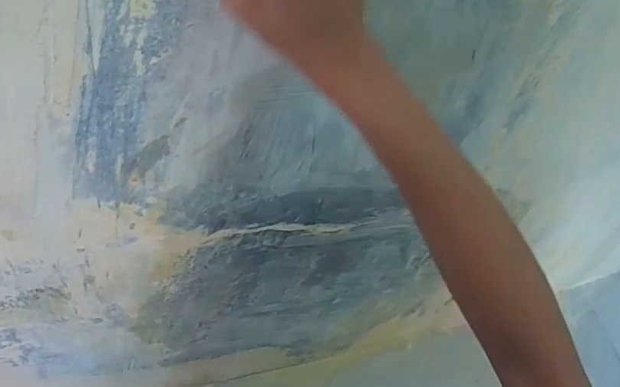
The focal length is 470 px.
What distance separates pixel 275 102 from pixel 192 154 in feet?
0.276

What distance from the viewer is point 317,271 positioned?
635 millimetres

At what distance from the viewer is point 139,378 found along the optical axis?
652 mm

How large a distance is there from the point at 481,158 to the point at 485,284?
0.336 m

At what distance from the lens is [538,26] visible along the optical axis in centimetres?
46.4

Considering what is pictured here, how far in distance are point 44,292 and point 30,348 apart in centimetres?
12.0

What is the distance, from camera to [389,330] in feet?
3.009

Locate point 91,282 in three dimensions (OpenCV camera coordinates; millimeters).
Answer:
(-229, 91, 453)

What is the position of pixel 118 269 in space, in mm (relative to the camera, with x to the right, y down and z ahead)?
(-198, 77, 459)

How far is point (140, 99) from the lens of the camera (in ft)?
1.102

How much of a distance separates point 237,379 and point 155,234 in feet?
1.536

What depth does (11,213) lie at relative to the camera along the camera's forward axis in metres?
0.341

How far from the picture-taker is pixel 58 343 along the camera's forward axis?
50.1cm

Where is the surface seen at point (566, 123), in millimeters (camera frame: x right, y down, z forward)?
(403, -127, 654)

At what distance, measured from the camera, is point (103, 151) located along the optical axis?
35.1 centimetres

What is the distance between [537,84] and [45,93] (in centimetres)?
54.0

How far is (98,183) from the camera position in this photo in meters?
0.370

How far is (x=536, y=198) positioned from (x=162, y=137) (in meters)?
0.687
